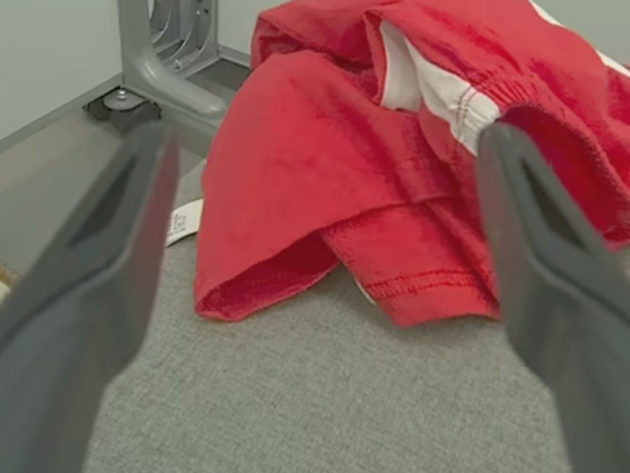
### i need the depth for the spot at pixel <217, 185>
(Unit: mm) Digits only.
329

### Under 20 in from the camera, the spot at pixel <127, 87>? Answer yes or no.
no

